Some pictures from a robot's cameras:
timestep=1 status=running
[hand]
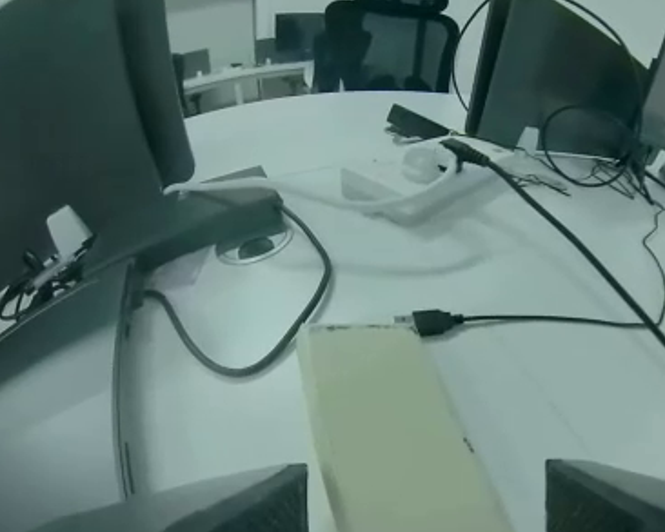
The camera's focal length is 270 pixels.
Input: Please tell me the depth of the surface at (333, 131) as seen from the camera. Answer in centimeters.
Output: 50.0 centimeters
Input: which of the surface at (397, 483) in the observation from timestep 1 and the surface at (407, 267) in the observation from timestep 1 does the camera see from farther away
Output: the surface at (407, 267) in the observation from timestep 1
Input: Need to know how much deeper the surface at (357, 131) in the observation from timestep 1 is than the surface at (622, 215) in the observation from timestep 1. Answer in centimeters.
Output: 21.6 centimeters
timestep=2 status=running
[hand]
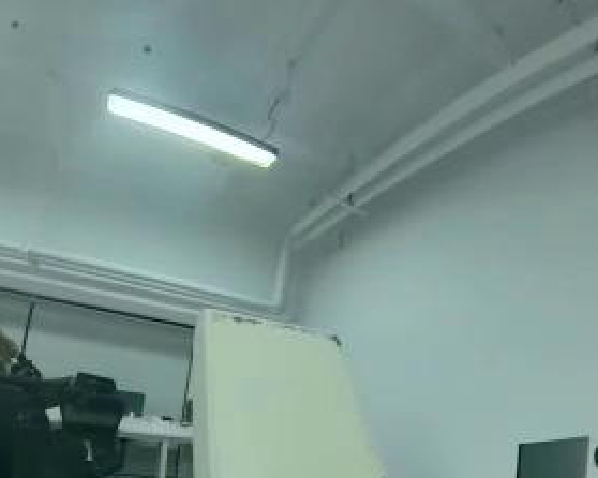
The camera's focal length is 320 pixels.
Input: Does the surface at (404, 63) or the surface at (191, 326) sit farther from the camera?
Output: the surface at (191, 326)
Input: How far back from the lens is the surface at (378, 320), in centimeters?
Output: 240.8 centimeters
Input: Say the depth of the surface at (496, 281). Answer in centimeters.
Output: 163.9 centimeters
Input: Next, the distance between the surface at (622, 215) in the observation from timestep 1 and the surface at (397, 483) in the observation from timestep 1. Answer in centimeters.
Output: 49.2 centimeters
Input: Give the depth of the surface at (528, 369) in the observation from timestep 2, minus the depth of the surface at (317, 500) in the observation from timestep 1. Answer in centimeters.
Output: 117.8 centimeters
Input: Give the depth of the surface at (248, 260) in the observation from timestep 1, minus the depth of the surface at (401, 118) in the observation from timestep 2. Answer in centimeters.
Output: -238.9 centimeters
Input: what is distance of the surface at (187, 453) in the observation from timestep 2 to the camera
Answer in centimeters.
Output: 286.8 centimeters
